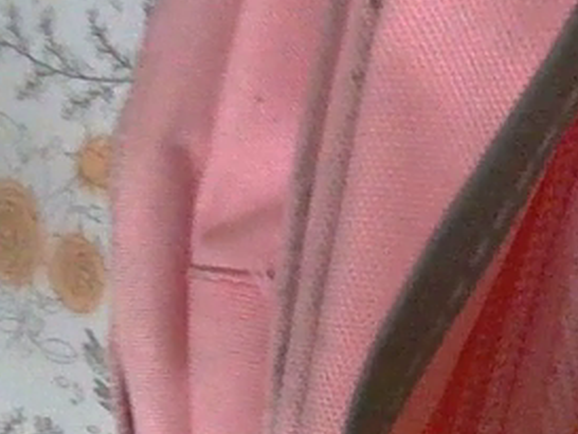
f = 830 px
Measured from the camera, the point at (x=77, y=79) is 28.7 centimeters away.
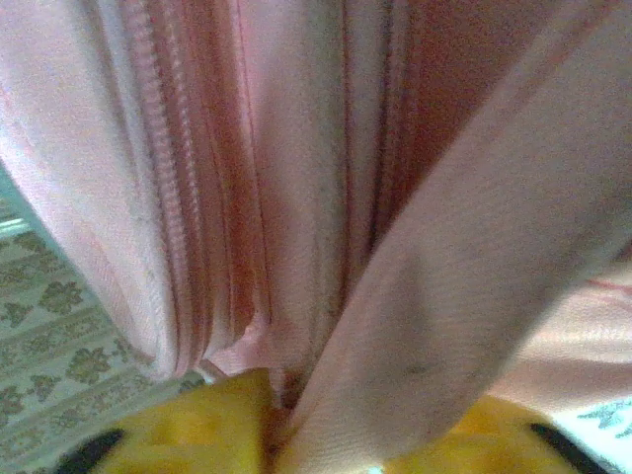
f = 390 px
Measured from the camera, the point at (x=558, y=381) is 16.2 centimeters away.
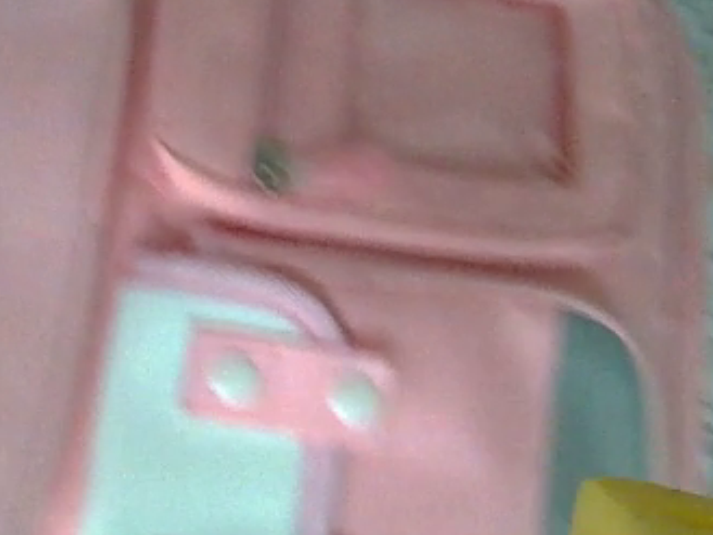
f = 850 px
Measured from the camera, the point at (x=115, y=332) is 22.7 centimeters away.
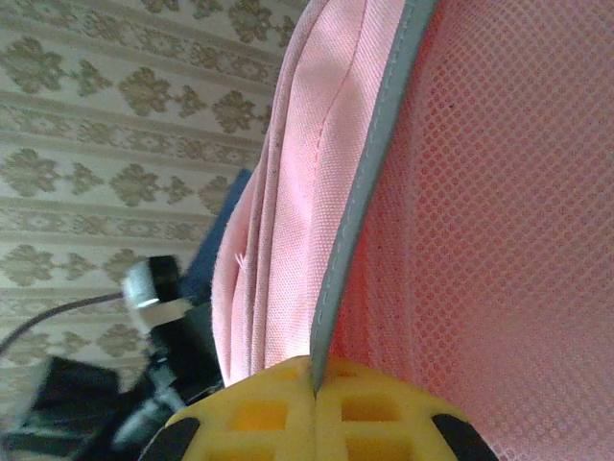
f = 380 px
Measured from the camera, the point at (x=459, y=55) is 9.7 centimeters away.
